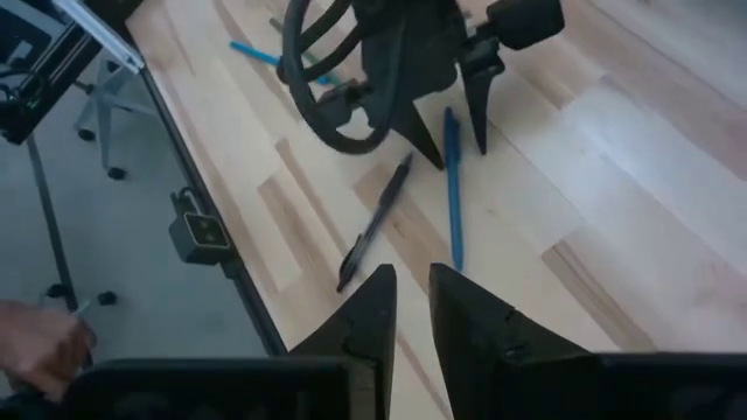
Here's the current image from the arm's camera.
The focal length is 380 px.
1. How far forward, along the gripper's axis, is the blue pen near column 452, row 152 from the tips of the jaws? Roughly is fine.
0.23 m
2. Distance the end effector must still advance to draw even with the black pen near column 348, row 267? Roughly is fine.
0.21 m
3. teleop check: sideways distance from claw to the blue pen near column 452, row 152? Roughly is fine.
Right by 0.06 m
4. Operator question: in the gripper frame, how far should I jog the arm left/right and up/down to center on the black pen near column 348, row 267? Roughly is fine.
Left by 0.04 m, then down by 0.11 m
